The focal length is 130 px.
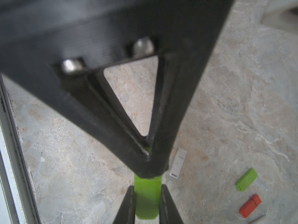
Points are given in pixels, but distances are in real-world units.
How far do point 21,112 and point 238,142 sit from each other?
0.445 metres

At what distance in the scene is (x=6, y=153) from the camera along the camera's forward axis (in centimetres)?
19.9

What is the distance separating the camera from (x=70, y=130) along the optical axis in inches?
8.92

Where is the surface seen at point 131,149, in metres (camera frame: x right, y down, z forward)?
(-0.009, 0.018, 0.062)

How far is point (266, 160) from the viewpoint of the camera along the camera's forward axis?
303mm

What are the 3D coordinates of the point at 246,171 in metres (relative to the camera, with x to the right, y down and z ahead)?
(0.223, 0.127, 0.287)

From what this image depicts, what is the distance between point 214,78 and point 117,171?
29.5cm

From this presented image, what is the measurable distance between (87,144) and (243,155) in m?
0.343

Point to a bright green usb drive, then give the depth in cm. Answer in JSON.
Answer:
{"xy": [147, 201], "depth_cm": 8.1}

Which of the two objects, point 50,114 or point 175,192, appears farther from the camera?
point 175,192

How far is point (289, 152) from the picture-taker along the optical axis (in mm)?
323

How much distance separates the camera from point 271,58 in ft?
1.176

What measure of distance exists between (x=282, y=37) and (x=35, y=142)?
65.2cm

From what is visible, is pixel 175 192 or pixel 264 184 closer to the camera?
pixel 175 192

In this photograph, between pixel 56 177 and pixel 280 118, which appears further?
pixel 280 118

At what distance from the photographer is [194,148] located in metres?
0.271

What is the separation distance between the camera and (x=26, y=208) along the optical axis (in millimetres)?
192

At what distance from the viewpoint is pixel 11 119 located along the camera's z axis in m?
0.212
